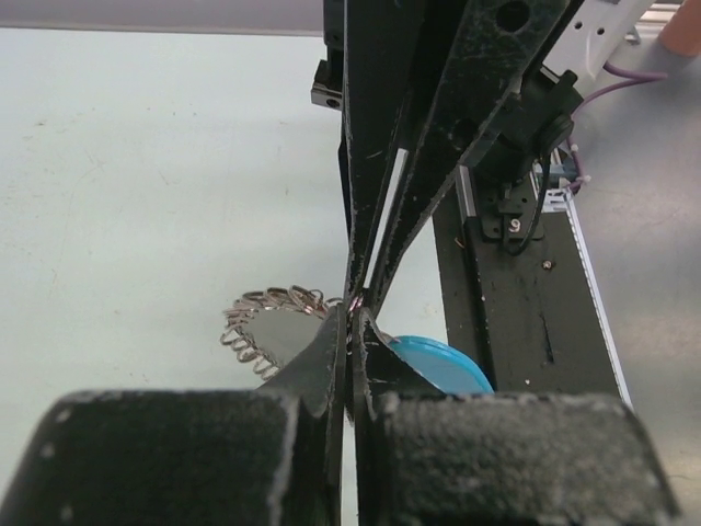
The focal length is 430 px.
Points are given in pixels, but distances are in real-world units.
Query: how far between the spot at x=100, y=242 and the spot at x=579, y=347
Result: 50.5 centimeters.
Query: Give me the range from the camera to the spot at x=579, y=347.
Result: 42.2 centimeters.
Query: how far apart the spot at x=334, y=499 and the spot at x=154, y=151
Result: 52.3 centimeters.
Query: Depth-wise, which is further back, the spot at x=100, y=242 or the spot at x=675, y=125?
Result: The spot at x=675, y=125.
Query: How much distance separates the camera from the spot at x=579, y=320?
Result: 43.5 centimeters.
